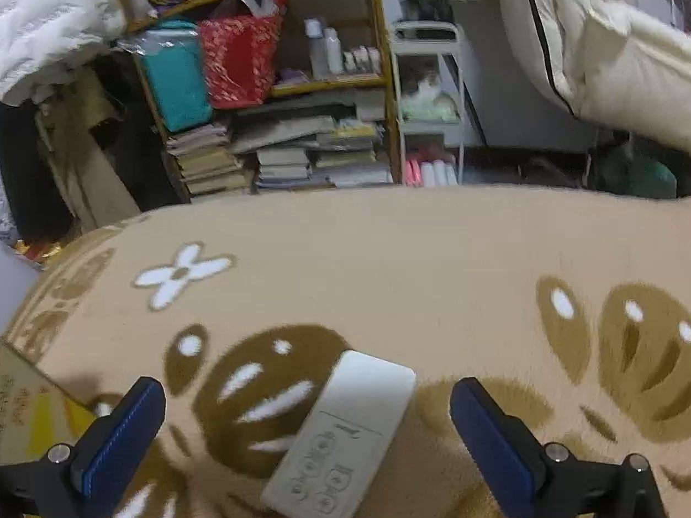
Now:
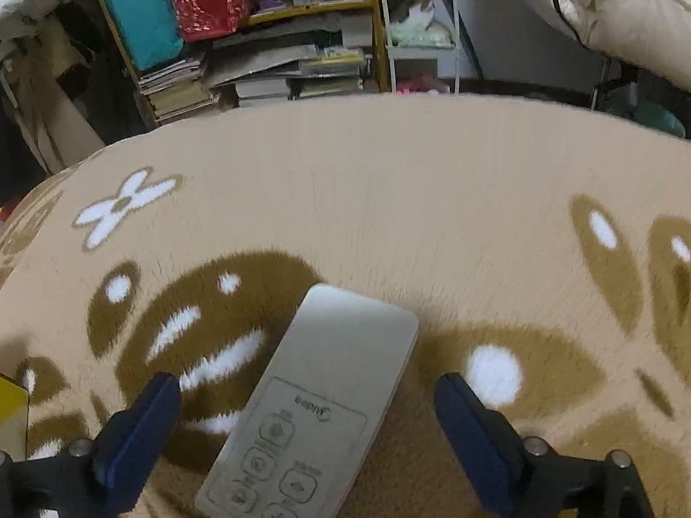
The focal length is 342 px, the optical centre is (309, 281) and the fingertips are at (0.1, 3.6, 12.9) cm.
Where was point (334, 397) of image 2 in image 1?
[361, 423]
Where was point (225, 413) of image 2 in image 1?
[284, 436]
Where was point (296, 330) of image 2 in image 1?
[334, 381]
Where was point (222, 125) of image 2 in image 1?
[264, 210]
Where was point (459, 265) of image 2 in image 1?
[448, 336]
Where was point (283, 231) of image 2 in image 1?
[321, 310]
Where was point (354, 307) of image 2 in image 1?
[373, 366]
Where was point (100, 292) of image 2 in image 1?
[173, 347]
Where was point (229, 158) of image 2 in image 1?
[273, 244]
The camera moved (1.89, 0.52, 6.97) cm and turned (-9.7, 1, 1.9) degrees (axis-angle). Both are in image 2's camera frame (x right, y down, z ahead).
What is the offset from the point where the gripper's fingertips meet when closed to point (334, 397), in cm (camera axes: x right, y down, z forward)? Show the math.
In image 1: (361, 423)
Lens distortion: too large to triangulate
Depth by eye ~ 11.7 cm
Right of the camera = (x - centre x) * depth / focal length = (334 - 309) * 11.7 / 342 = 0.9 cm
Down from the camera = (y - centre y) * depth / focal length = (397 - 281) * 11.7 / 342 = 4.0 cm
Offset = (right, down, depth) - fingertips = (0.9, 4.0, 11.7) - (0.1, 3.6, 12.9) = (0.8, 0.4, -1.2) cm
Would closing now pinch that exact spot? yes
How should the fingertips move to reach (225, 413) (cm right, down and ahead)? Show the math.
In image 1: (284, 436)
Lens distortion: small
Without the rotation = (284, 436) rotated by (9.7, -1, -1.9) degrees = (284, 372)
Disparity in x = 284 - 225 = 59 px
Pixels from centre = 284 - 309 = -25 px
Depth = (focal length * move right - pixels from centre * move ahead) / disparity = (342 * 1.89 - (-25) * 6.97) / 59 = (646.38 - (-174.25)) / 59 = 820.63 / 59 = 13.9 cm
Right of the camera ~ -3.7 cm
Down from the camera ~ 5.8 cm
Offset = (right, down, depth) - fingertips = (-3.7, 5.8, 13.9) - (0.1, 3.6, 12.9) = (-3.8, 2.2, 1.0) cm
Would closing now pinch that exact spot? no
